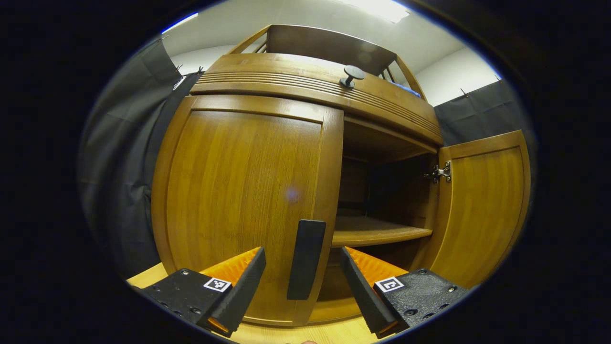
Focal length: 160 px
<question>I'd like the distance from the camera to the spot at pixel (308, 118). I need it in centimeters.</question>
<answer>21</answer>
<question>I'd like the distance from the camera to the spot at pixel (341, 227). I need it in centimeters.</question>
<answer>32</answer>
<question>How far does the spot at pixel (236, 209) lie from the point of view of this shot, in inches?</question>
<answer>7</answer>
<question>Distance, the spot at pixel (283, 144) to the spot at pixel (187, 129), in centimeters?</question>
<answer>16</answer>
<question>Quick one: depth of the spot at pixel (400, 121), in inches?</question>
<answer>9</answer>
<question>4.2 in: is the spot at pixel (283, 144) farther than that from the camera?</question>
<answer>yes</answer>
